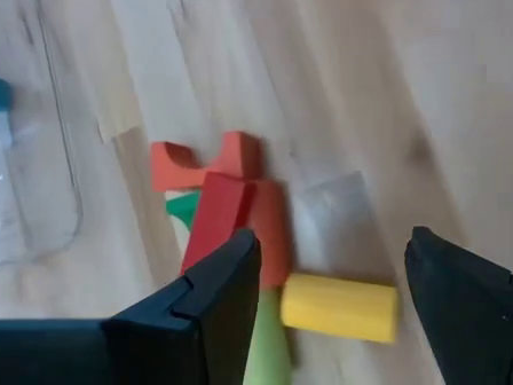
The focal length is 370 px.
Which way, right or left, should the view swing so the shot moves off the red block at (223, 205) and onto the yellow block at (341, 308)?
Right
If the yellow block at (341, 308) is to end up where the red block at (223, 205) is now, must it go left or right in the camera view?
Left
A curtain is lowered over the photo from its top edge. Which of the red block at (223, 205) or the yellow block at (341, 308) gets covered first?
The red block
